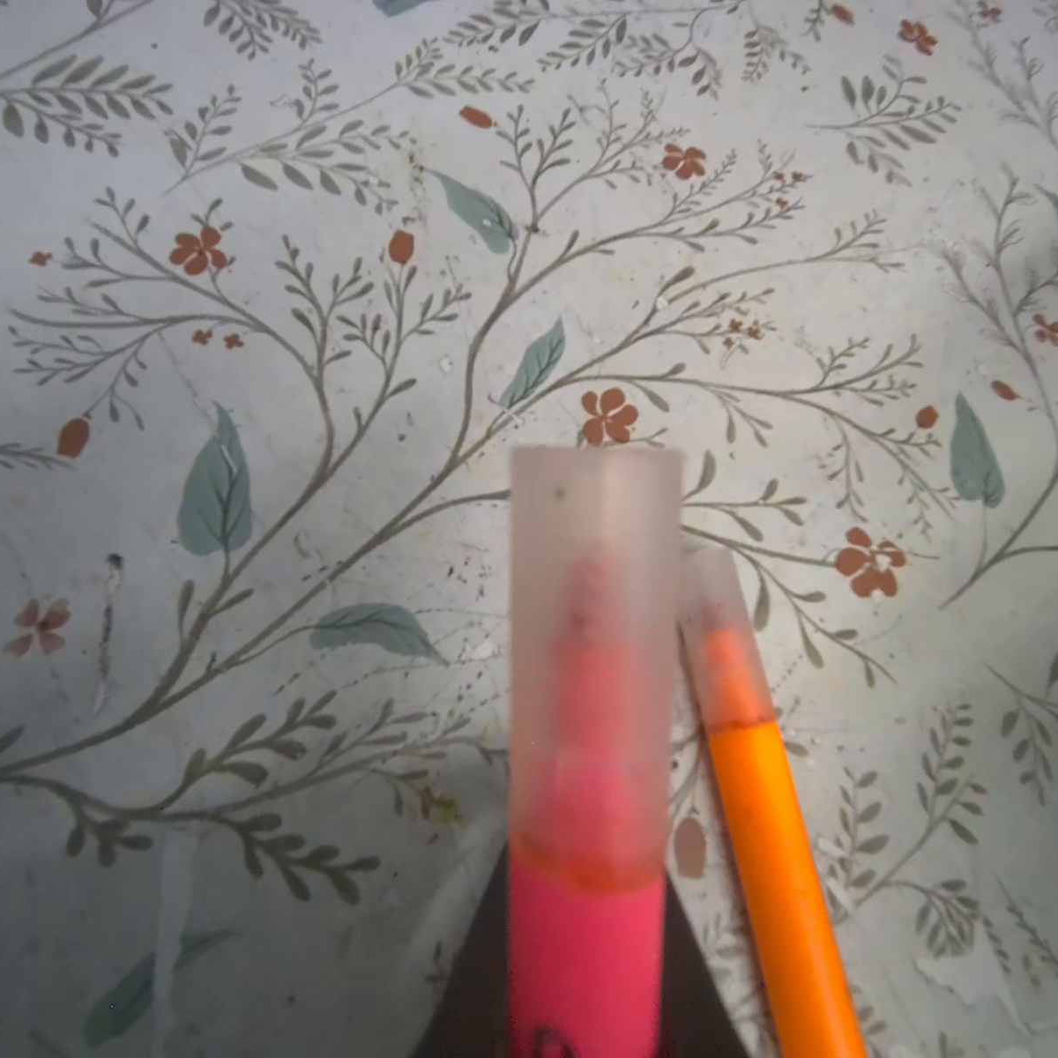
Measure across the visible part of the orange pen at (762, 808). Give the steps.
Real size ≈ 1.4 cm
Opposite edges: (726, 818), (797, 799)
Size in the image = √((797 - 726)² + (818 - 799)²) = 73 px
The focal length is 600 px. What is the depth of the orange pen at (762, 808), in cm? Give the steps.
Depth = focal length × real size / size in the image = 600 × 1.4 / 73 = 11.5 cm
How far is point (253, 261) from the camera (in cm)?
14.6
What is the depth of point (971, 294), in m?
0.190
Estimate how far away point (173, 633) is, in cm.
11.8
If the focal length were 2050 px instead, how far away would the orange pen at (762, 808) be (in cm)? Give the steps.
Depth = focal length × real size / size in the image = 2050 × 1.4 / 73 = 39.3 cm
